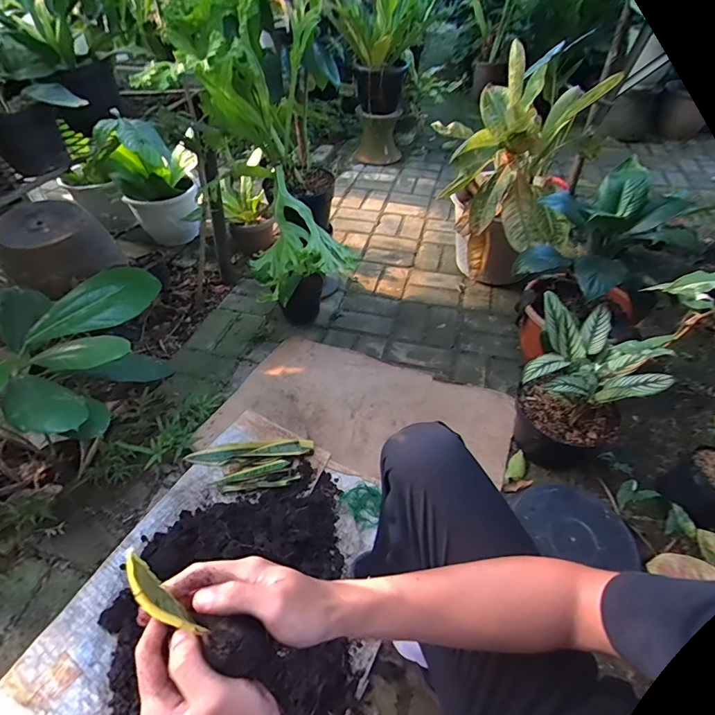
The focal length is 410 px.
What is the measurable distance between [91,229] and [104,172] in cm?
53.4

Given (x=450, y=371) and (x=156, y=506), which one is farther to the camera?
(x=450, y=371)

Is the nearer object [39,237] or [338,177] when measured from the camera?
[39,237]

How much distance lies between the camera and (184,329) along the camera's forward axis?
135.4cm

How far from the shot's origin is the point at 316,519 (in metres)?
0.874

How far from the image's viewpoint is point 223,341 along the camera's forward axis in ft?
4.261

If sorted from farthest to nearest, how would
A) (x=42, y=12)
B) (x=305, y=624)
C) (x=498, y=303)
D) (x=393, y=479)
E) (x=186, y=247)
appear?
(x=186, y=247), (x=498, y=303), (x=42, y=12), (x=393, y=479), (x=305, y=624)

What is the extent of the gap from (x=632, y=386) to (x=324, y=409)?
68.5 cm

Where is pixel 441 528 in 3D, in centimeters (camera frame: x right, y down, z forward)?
(9.1, 18.4, 43.9)

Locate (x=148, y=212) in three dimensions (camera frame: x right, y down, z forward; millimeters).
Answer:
(-810, -563, 1584)

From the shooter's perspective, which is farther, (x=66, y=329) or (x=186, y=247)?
(x=186, y=247)

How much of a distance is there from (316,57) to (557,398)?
3.443 ft

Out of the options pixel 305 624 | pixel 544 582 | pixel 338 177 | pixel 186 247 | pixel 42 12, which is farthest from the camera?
pixel 338 177

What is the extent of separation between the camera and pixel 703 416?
1.093 meters

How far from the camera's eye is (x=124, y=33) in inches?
39.07

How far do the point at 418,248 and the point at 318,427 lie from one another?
0.990 m

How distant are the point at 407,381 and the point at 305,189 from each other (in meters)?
0.645

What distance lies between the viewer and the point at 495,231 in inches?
50.86

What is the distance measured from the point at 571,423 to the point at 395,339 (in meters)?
0.572

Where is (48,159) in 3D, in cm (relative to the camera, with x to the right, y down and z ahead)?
(-59.3, -37.9, 78.2)

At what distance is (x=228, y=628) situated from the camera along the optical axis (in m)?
0.297

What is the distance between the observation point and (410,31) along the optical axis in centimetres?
220.1

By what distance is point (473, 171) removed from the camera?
4.248 feet
